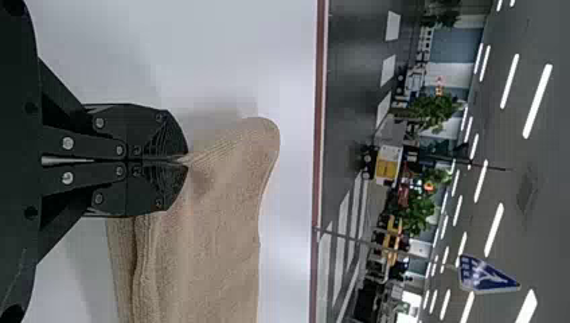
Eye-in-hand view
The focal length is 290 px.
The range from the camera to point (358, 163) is 542.3 cm.
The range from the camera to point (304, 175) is 52.9 cm.
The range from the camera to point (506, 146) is 633.6 cm.
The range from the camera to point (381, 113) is 688.5 cm.
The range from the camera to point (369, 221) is 758.7 cm.
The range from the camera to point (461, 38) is 1290.7 cm.
